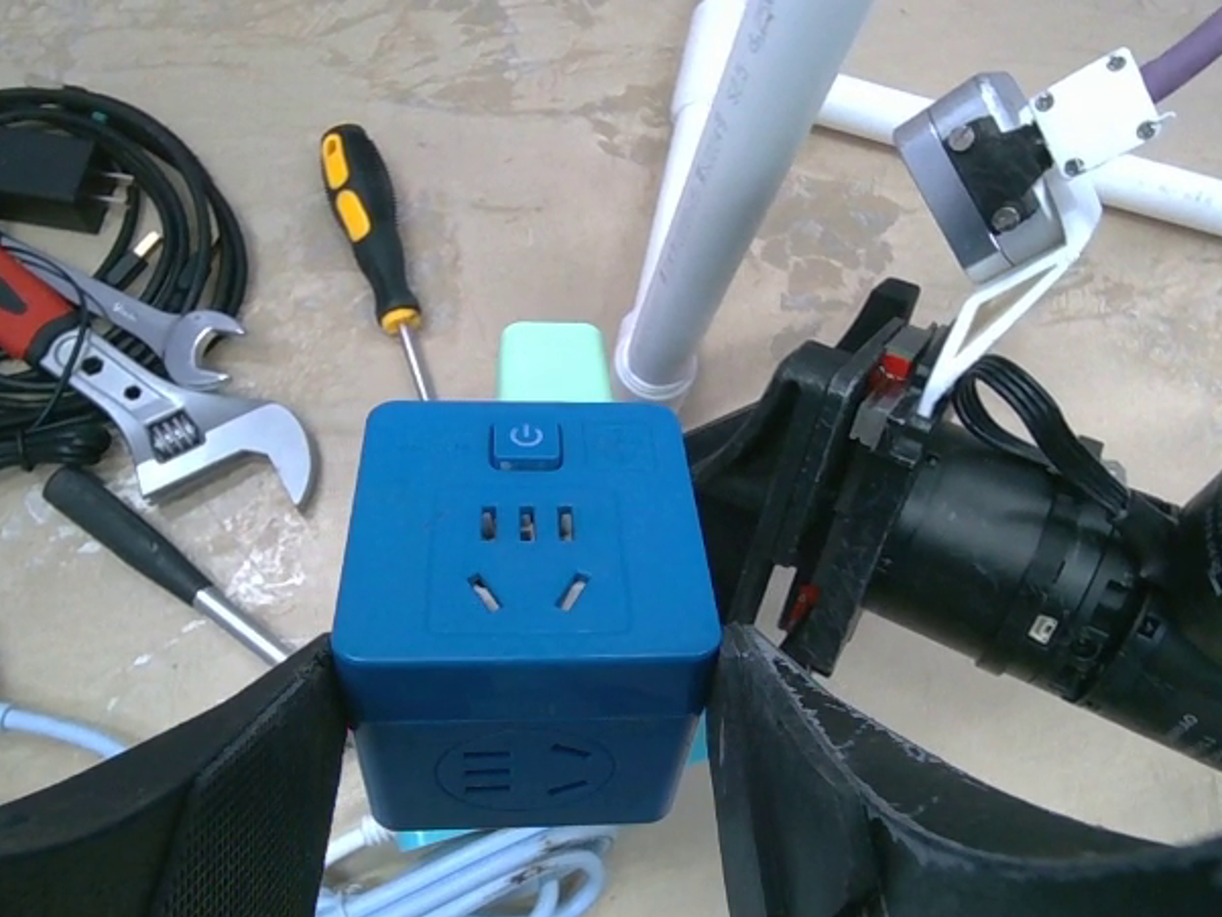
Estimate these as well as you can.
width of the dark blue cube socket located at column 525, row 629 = 0.057 meters
